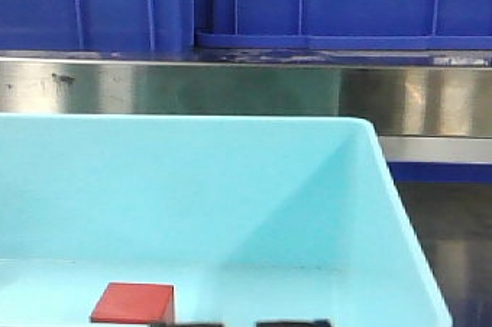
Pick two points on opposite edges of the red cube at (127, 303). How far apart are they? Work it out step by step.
Physical span ≈ 3.7 cm
Endpoints: (98, 302), (174, 305)
Apparent span = √((174 - 98)² + (305 - 302)²) = 76 px
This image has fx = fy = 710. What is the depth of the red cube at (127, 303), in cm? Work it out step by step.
Distance from the camera = focal length · physical span / apparent span = 710 · 3.7 / 76 = 34.6 cm
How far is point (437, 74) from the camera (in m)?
0.580
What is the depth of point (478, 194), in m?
0.580
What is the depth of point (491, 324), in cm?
41.8
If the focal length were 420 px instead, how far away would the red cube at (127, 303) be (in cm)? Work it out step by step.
Distance from the camera = focal length · physical span / apparent span = 420 · 3.7 / 76 = 20.4 cm
